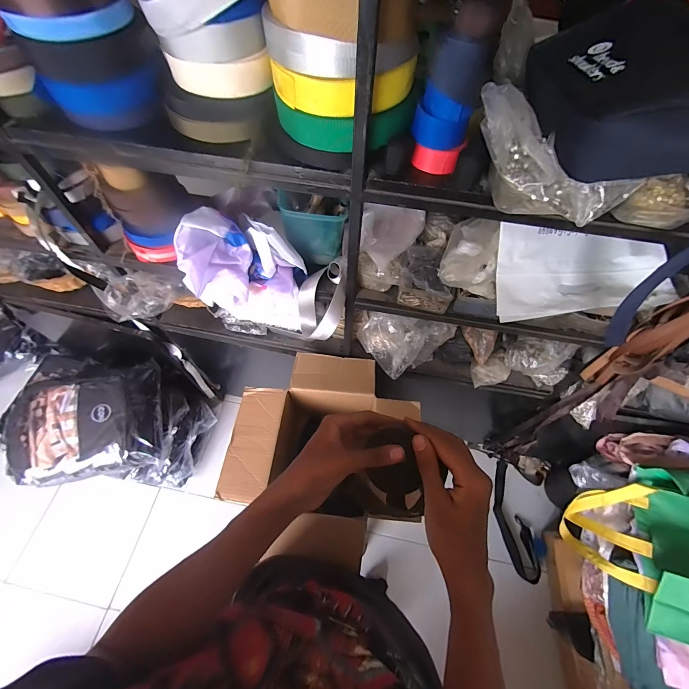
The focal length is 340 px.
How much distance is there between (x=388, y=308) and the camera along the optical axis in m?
0.733

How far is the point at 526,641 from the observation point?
3.903 ft

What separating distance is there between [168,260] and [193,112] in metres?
0.347

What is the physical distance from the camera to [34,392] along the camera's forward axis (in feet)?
3.276

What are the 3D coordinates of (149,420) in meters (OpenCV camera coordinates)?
(-0.628, 0.247, 1.088)

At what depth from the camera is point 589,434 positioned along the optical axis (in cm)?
117.4

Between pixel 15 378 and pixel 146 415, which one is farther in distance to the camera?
pixel 15 378

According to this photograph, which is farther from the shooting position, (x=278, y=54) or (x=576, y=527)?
(x=576, y=527)

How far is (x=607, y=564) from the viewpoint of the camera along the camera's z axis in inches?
34.19

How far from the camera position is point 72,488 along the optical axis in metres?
1.308

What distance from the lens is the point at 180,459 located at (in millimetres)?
1219

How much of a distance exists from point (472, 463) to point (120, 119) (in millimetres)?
697

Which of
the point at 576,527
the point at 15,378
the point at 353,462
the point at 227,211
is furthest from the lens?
the point at 15,378

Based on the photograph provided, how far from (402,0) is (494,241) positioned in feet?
1.114

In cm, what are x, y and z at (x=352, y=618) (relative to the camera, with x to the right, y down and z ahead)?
(1.0, 34.3, 42.6)

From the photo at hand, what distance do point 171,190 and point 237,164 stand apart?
10.90 inches

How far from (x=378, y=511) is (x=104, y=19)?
98.3 cm

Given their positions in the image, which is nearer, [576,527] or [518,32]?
[518,32]

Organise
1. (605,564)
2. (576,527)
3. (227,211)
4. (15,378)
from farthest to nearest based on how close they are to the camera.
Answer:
(15,378) > (576,527) > (605,564) > (227,211)

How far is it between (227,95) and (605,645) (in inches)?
59.50

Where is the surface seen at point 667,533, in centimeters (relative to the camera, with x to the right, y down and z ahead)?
(76.7, 44.7, 80.9)

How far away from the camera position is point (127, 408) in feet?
3.275

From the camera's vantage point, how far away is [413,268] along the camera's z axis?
654 millimetres
